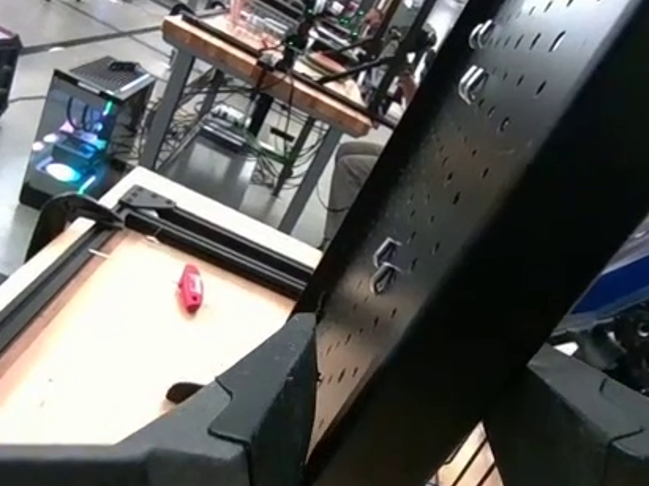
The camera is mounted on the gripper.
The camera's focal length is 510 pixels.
Checking the surface at (562, 164) against the surface at (269, 210), the farther from the camera turns out to be the surface at (269, 210).
The depth of the surface at (267, 210) is 2.47 m.
The nearer to the camera, of the surface at (370, 51) and the surface at (245, 186), is the surface at (370, 51).
Seen from the camera, of the surface at (618, 70) and the surface at (158, 240) the further one is the surface at (158, 240).
